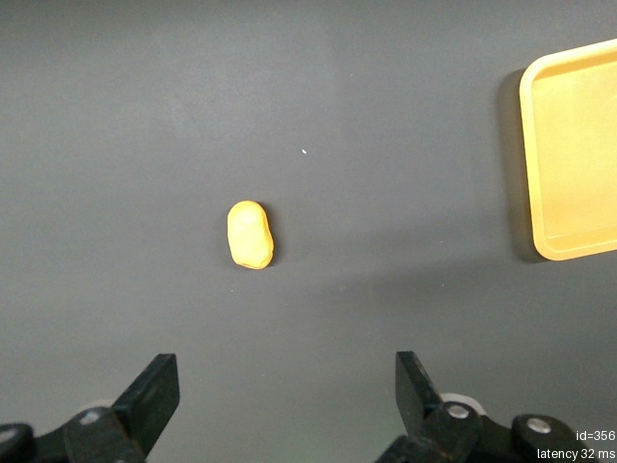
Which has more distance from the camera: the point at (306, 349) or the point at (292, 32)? point at (306, 349)
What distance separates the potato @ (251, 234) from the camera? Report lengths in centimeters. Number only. 48.2
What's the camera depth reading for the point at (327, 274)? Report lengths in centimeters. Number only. 54.1
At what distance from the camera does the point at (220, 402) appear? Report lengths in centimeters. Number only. 58.8
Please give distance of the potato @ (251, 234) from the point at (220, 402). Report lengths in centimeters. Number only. 29.3
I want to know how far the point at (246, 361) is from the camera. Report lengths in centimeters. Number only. 57.2
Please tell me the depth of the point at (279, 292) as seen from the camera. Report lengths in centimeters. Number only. 54.8
